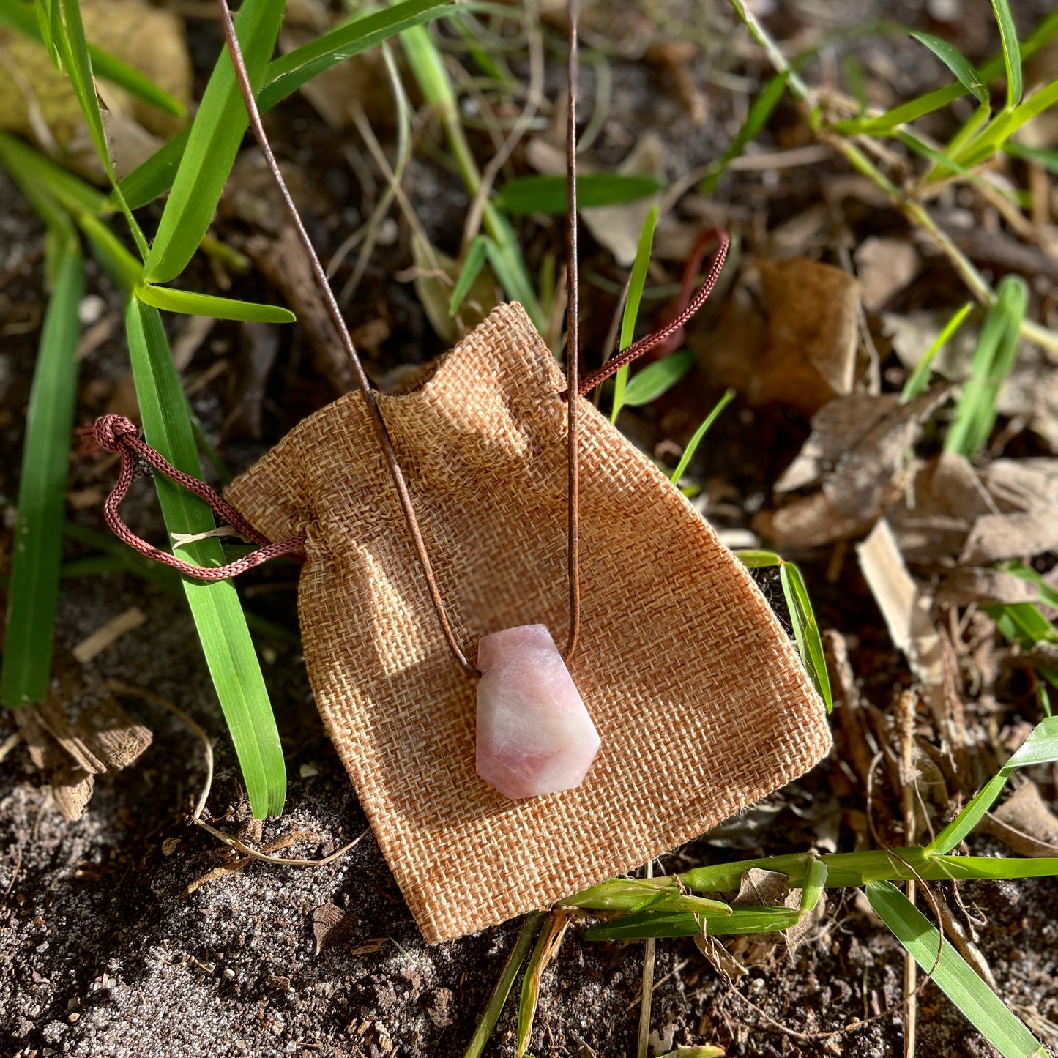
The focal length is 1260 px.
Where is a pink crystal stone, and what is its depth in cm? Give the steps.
Position in the image: (530, 715)
Opposite edges: (511, 629), (545, 791)
Apparent size = √((545 − 511)² + (791 − 629)²) = 166 px
Real size ≈ 2.5 cm
Distance = focal length × real size ÷ apparent size = 1260 × 2.5 ÷ 166 = 19.0 cm
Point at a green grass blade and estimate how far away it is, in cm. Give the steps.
Position in the image: (209, 553)
Opposite edges: (133, 299), (273, 815)
Apparent size = √((273 − 133)² + (815 − 299)²) = 535 px
Real size ≈ 8.4 cm
Distance = focal length × real size ÷ apparent size = 1260 × 8.4 ÷ 535 = 19.8 cm
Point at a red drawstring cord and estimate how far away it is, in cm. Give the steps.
Position in the image: (129, 451)
Opposite edges: (113, 530), (711, 292)
Apparent size = √((711 − 113)² + (530 − 292)²) = 644 px
Real size ≈ 10.1 cm
Distance = focal length × real size ÷ apparent size = 1260 × 10.1 ÷ 644 = 19.8 cm
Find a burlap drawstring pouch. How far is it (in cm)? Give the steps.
Position in the image: (495, 575)
Opposite edges: (352, 395), (675, 844)
Apparent size = √((675 − 352)² + (844 − 395)²) = 553 px
Real size ≈ 8.7 cm
Distance = focal length × real size ÷ apparent size = 1260 × 8.7 ÷ 553 = 19.8 cm
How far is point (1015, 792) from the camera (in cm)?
21.0
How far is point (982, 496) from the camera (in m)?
0.229
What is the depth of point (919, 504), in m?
0.234
